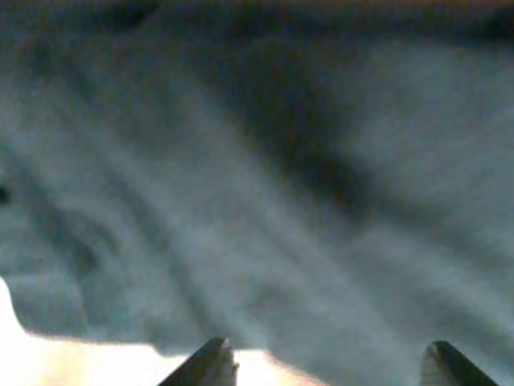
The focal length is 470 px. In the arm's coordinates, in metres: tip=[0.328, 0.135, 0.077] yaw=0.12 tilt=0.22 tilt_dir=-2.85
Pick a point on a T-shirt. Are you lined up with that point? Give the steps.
T-shirt: pixel (323, 182)
Going straight down, the gripper lands at: (377, 190)
Error right in the picture: about -0.020 m
Error up in the picture: about 0.001 m
Picture right, in the arm's axes = (cos(yaw), sin(yaw)) = (cos(0.12), sin(0.12)) = (0.993, 0.120)
Picture up, in the arm's axes = (-sin(yaw), cos(yaw)) = (-0.120, 0.993)
Move = error right * picture right + error up * picture up = -0.020 * (0.993, 0.120) + 0.001 * (-0.120, 0.993) = (-0.020, -0.001) m
New position = tip + move = (0.328, 0.135) + (-0.020, -0.001) = (0.308, 0.134) m
Distance to move = sqrt((-0.020)^2 + (-0.001)^2) = 0.02002 m
Lined up (within 0.02 m)? 0.02002 >= 0.02, so no
